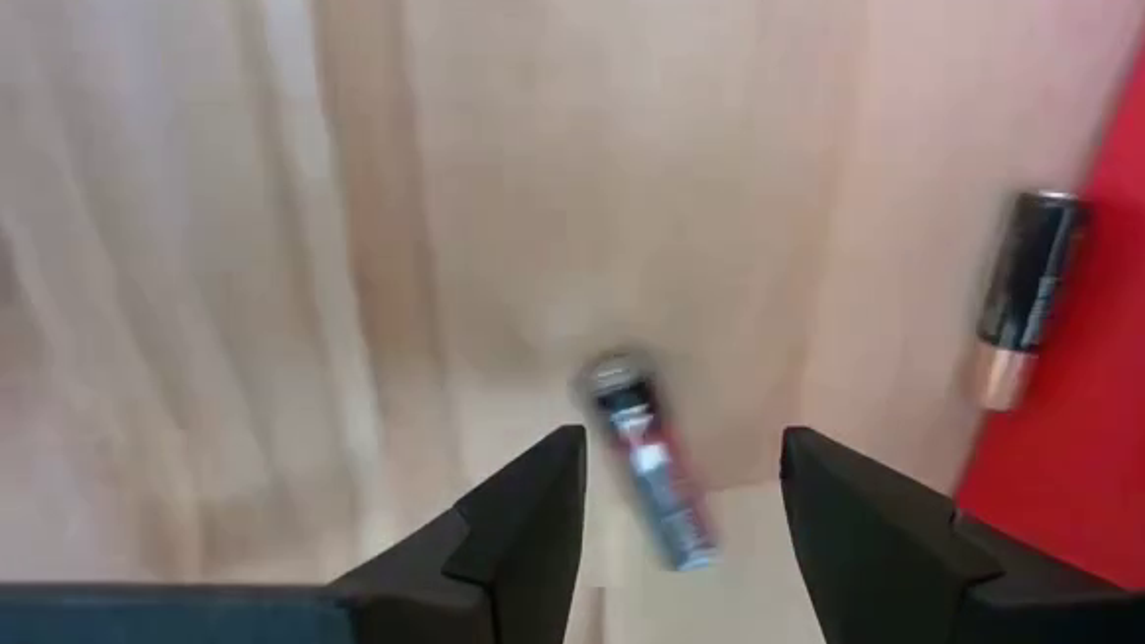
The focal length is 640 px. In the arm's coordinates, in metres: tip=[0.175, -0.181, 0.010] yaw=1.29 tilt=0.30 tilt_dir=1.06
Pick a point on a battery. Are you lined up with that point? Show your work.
Battery: at (618, 379)
Where the gripper would land: (632, 371)
Error right in the image ~ -0.004 m
Error up in the image ~ -0.001 m
Image right, in the arm's axes = (cos(yaw), sin(yaw)) = (cos(1.29), sin(1.29)) = (0.277, 0.961)
Image up, in the arm's axes = (-sin(yaw), cos(yaw)) = (-0.961, 0.277)
Move = error right * image right + error up * image up = -0.004 * (0.277, 0.961) + (-0.001) * (-0.961, 0.277) = (0.000, -0.004) m
New position = tip + move = (0.175, -0.181) + (0.000, -0.004) = (0.175, -0.185) m
Length of the move = sqrt(0.000**2 + (-0.004)**2) = 0.004 m
Lined up (within 0.02 m)? 0.004 < 0.02, so yes
